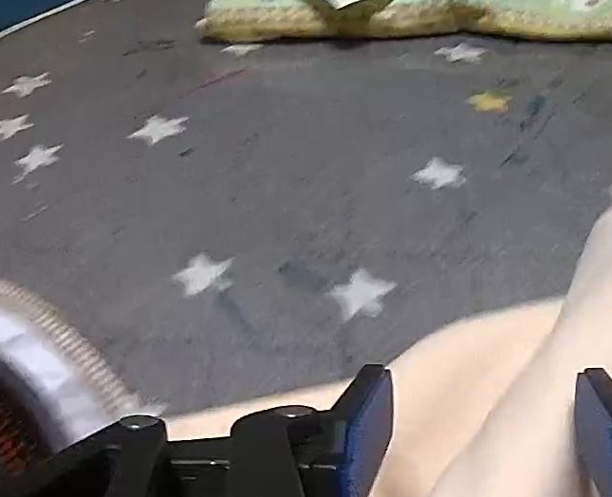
Depth reading at the point at 157,470, in cm? Number only. -> 9.1
i need the depth for the point at 225,332
Report lengths in cm. Number only. -> 28.0
Range to the point at 120,10, in cm? Number only. -> 51.3
Need depth of the point at 198,178 from the camera. Report lengths in cm. Number only. -> 35.2
Checking: how far is the point at 140,141 from my camera right now, in cm? Number only. -> 38.0
distance from the point at 410,222 to the point at 157,470, in cm? Number only. -> 24.1
The point at 532,408 vs the point at 410,222: is the first one nearer the camera? Answer yes or no. -> yes
